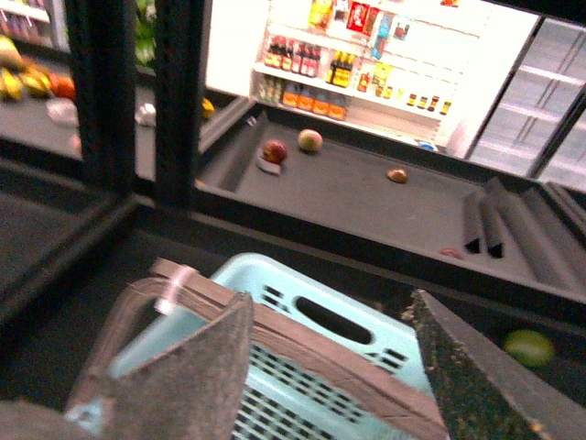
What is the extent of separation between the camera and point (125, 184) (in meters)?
0.758

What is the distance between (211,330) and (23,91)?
1581 millimetres

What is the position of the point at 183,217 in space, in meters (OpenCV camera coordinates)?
(-0.224, -0.015, 0.751)

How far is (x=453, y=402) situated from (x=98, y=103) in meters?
0.733

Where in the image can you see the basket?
(302,367)

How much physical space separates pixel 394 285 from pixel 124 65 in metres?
0.653

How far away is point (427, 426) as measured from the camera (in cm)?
21.4

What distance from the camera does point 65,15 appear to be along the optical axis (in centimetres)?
58.2

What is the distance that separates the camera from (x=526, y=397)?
0.063m

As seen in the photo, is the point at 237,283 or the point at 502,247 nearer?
the point at 237,283

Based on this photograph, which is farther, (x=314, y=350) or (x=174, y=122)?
(x=174, y=122)

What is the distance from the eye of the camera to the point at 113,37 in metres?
0.612

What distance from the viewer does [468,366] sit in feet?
0.236

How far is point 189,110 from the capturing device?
0.668 metres

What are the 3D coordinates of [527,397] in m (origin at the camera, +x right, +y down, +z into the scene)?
(0.041, 0.030, 0.063)

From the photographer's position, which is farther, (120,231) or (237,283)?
(120,231)

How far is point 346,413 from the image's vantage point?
48.4 centimetres

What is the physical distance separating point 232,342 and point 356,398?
0.170 m
